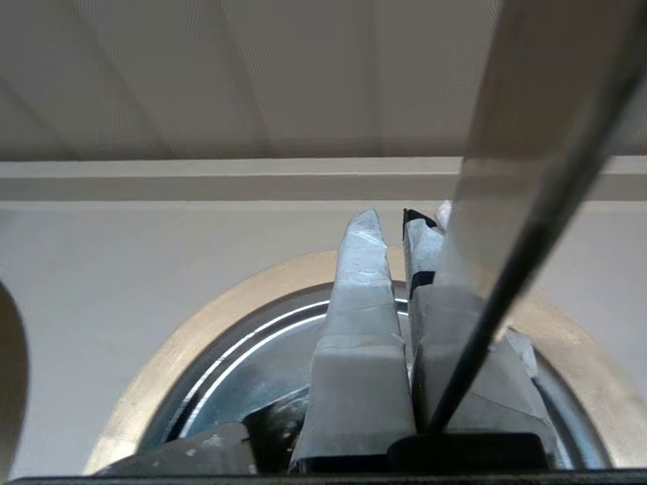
Q: Q: distance between the spot at (246, 312) and the spot at (284, 292), in cm?
A: 2.5 cm
Q: What's the camera depth reading for the spot at (158, 337), in cm?
A: 27.9 cm
Q: In this image, which is closer: the spot at (282, 294) or the spot at (173, 199)?
A: the spot at (282, 294)
Q: Depth-wise, which is further back, the spot at (139, 264) or the spot at (284, 292)?
A: the spot at (139, 264)
Q: Kindly provide the distance between the spot at (158, 337) and the spot at (282, 294). (in cm)
A: 8.4 cm
Q: From the viewpoint of this shot, is the spot at (246, 312) under 40 cm away?
A: yes
Q: Guess how far the spot at (43, 281) is from the lens. (in cm)
A: 31.1 cm
